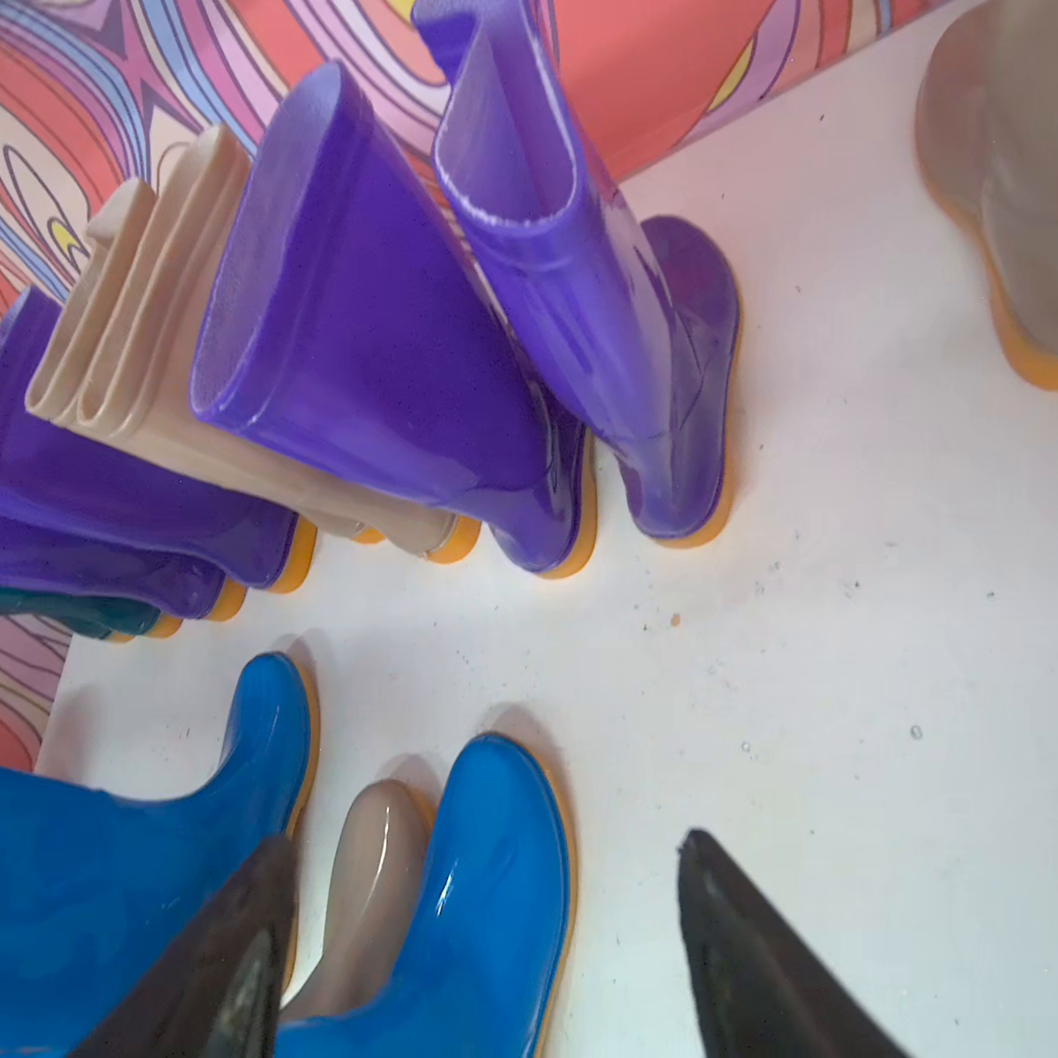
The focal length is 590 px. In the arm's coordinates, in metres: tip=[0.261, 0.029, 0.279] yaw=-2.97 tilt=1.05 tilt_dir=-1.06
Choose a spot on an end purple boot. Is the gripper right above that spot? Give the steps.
End purple boot: at (15, 468)
Going straight down, the gripper lands at: (757, 872)
Gap right in the picture ≈ -0.374 m
Gap up in the picture ≈ 0.210 m
Picture right, in the arm's axes = (cos(yaw), sin(yaw)) = (cos(-2.97), sin(-2.97)) = (-0.985, -0.171)
Picture up, in the arm's axes = (-sin(yaw), cos(yaw)) = (0.171, -0.985)
Move = gap right · picture right + gap up · picture up = -0.374 · (-0.985, -0.171) + 0.210 · (0.171, -0.985) = (0.404, -0.143) m
Target = tip + move = (0.261, 0.029) + (0.404, -0.143) = (0.665, -0.114) m
Length of the move = √(0.404² + (-0.143)²) = 0.429 m
Lined up (within 0.02 m)? 0.429 ≥ 0.02, so no
